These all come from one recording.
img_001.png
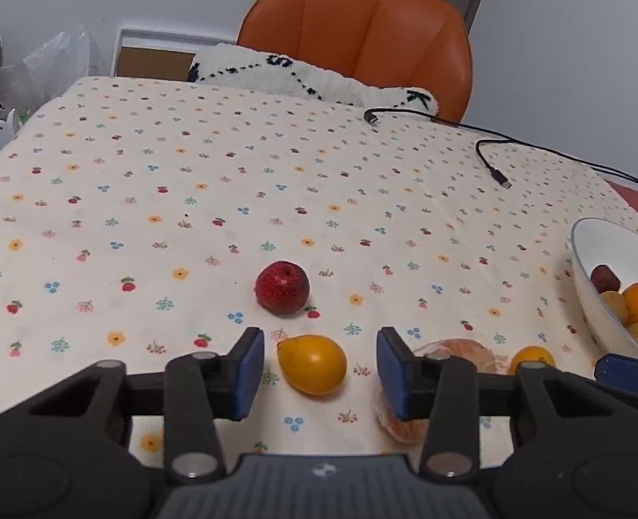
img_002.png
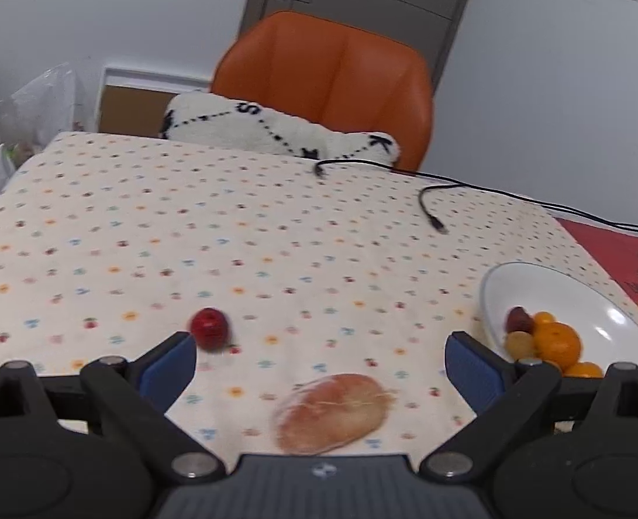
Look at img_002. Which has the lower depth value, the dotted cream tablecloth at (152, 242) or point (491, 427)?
point (491, 427)

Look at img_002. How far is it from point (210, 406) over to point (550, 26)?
152.3 centimetres

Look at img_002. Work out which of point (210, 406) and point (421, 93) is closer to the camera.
point (210, 406)

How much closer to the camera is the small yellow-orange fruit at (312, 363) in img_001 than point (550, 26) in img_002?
99.2 centimetres

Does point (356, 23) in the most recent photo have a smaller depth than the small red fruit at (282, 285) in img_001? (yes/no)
no

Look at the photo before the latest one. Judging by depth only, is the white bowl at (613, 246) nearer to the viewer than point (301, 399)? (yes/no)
no

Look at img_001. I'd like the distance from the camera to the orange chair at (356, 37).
84.3 centimetres

